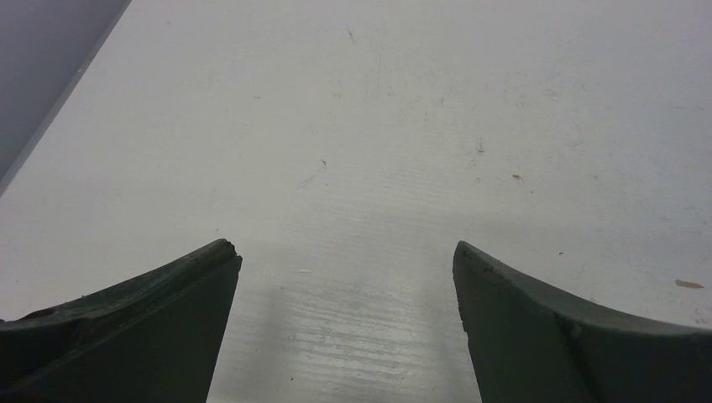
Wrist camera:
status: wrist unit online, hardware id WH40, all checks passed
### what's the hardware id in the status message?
the hardware id is WH40.

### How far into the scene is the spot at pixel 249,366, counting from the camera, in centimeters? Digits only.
17

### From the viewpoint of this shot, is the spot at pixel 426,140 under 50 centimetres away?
Yes.

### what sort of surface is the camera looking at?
it's a flat, whitish surface, probably a tabletop, with some wear on it.

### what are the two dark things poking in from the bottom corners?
they look like the fingers of the robot's gripper.

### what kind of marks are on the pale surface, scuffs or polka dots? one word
scuffs

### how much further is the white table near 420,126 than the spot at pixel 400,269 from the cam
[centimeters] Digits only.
4

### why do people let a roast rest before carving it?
resting lets the juices settle so the meat stays moist when it's cut.

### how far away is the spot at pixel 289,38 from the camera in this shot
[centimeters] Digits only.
28

